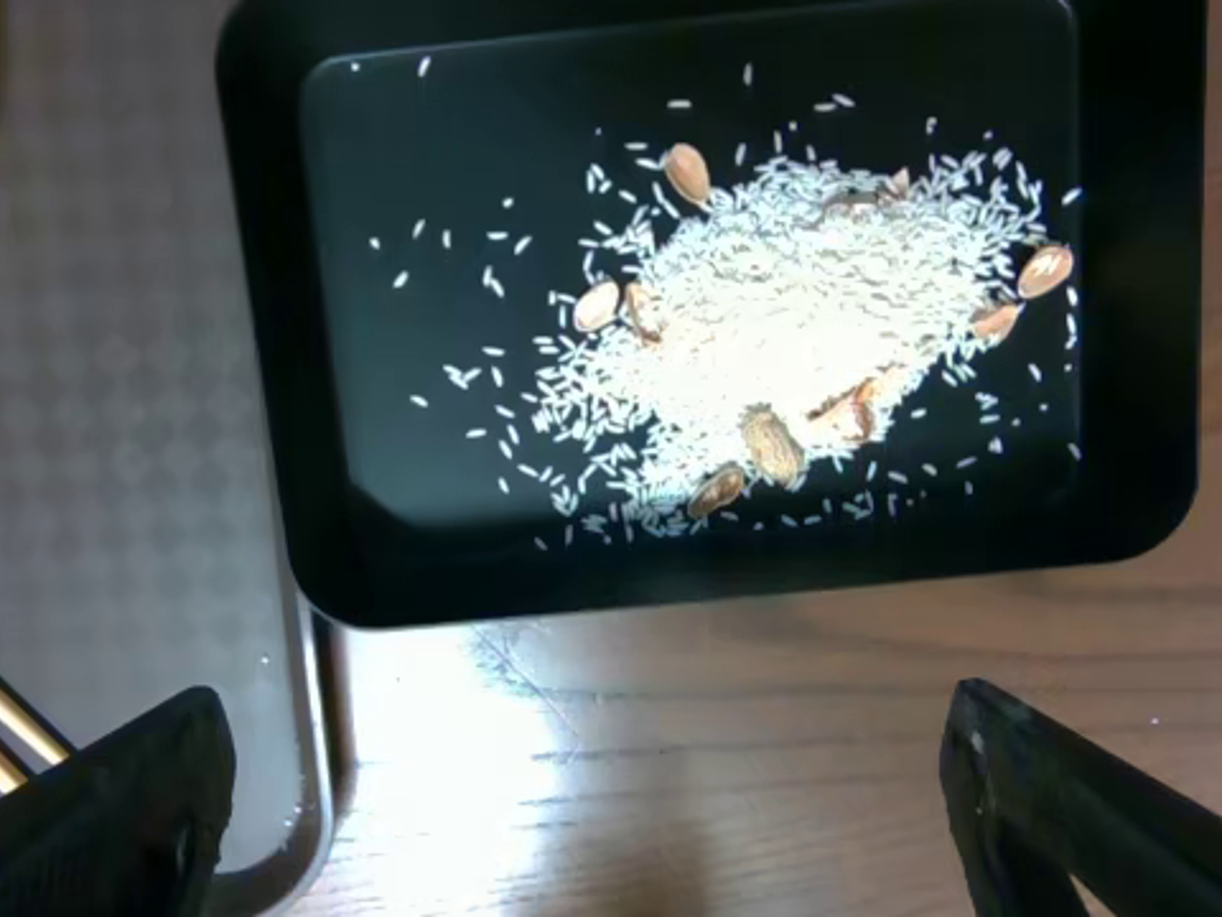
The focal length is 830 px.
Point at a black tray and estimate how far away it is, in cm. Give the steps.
Pixel: (378, 149)
Edge pixels: (255, 313), (1197, 313)
Size in the image = 1197 - 255 = 942 px
Real size: about 27.6 cm
Depth = focal length * real size / size in the image = 830 * 27.6 / 942 = 24.3 cm
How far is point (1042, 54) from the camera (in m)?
0.260
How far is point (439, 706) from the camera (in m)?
0.297
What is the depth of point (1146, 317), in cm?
25.2
